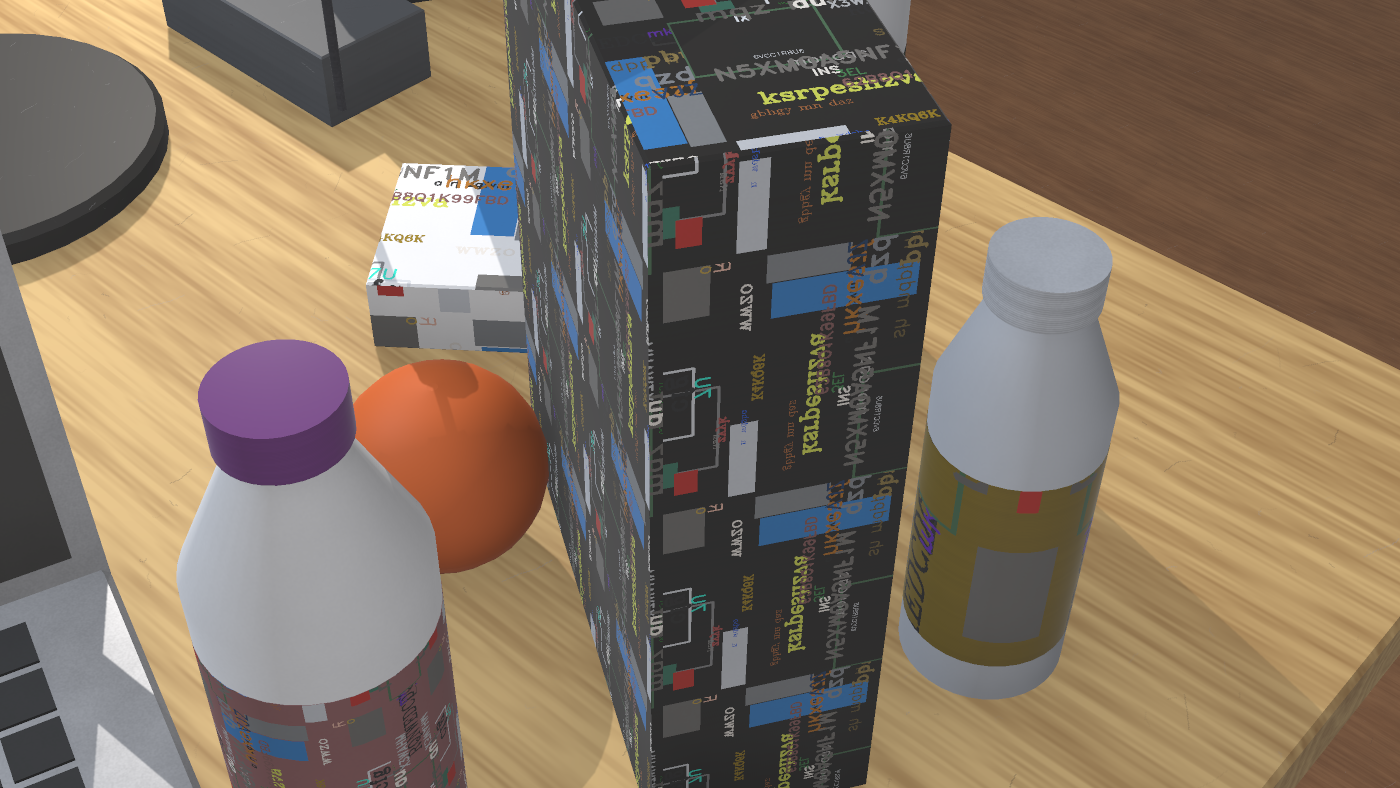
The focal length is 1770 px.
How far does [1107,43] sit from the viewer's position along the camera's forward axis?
2426 mm

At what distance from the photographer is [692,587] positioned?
0.41m

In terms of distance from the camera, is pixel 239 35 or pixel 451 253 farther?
pixel 239 35

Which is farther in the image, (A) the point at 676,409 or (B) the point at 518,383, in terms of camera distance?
(B) the point at 518,383

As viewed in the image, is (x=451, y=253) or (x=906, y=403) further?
(x=451, y=253)

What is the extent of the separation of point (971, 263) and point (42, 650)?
0.35 m

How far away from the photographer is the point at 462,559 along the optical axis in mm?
515

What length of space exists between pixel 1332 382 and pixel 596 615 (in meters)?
0.28

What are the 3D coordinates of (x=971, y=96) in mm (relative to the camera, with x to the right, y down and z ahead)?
(356, -390, 2324)

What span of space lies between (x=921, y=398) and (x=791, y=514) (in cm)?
20.9

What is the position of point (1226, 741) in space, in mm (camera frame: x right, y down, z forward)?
(148, 98, 499)

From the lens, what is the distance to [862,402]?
1.265ft

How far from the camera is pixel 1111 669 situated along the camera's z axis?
51.8 cm

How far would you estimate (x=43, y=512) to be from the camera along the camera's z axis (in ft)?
1.65

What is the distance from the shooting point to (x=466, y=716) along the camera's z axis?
50.2cm

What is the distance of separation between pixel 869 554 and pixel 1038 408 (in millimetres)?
58

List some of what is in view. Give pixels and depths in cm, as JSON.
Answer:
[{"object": "ball", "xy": [459, 454], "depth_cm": 50.0}]

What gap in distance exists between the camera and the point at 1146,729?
0.50 meters
